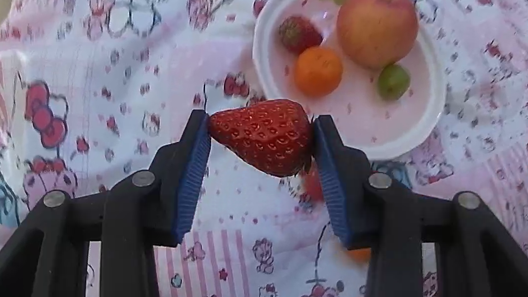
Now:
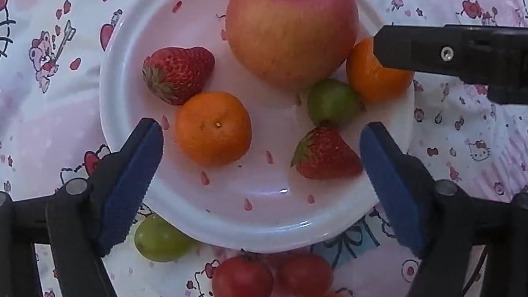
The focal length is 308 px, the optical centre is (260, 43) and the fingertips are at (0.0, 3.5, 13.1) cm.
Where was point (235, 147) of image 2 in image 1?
[331, 82]
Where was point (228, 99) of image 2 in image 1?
[333, 54]
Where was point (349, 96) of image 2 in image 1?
[406, 77]
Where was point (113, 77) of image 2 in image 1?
[262, 32]
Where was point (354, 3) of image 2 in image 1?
[417, 23]
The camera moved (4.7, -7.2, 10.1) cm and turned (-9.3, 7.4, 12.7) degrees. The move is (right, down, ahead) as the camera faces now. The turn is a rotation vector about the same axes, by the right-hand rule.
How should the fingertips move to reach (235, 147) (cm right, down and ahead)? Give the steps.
Match in image 1: (331, 82)
Lens distortion: small
Without the rotation = (331, 82) rotated by (9.3, -7.4, -12.7) degrees = (291, 20)
Parallax in y = 20 - 147 = -127 px
Pixels from centre = 20 - 43 = -23 px
Depth = (focal length × move down - pixels from centre × move ahead) / parallax = (308 × (-7.2) - (-23) × 10.1) / (-127) = (-2217.6 - (-232.3)) / (-127) = -1985.3 / (-127) = 15.6 cm
Right of the camera ≈ -1.3 cm
Down from the camera ≈ 5.5 cm
From the fingertips = (right, down, depth) - fingertips = (-1.3, 5.5, 15.6) - (0.0, 3.5, 13.1) = (-1.3, 2.0, 2.5) cm
Would closing now pinch that exact spot? no
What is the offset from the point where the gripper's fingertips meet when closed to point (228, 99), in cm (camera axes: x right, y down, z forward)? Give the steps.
Match in image 1: (333, 54)
Lens distortion: small
Without the rotation = (333, 54) rotated by (9.3, -7.4, -12.7) degrees = (288, -7)
Parallax in y = -7 - 99 = -106 px
Pixels from centre = -7 - 43 = -50 px
Depth = (focal length × move down - pixels from centre × move ahead) / parallax = (308 × (-7.2) - (-50) × 10.1) / (-106) = (-2217.6 - (-505)) / (-106) = -1712.6 / (-106) = 16.2 cm
Right of the camera = (x - centre x) × depth / focal length = (228 - 260) × 16.2 / 308 = -1.7 cm
Down from the camera = (y - centre y) × depth / focal length = (99 - 43) × 16.2 / 308 = 2.9 cm
From the fingertips = (right, down, depth) - fingertips = (-1.7, 2.9, 16.2) - (0.0, 3.5, 13.1) = (-1.7, -0.6, 3.1) cm
Would closing now pinch that exact spot? no
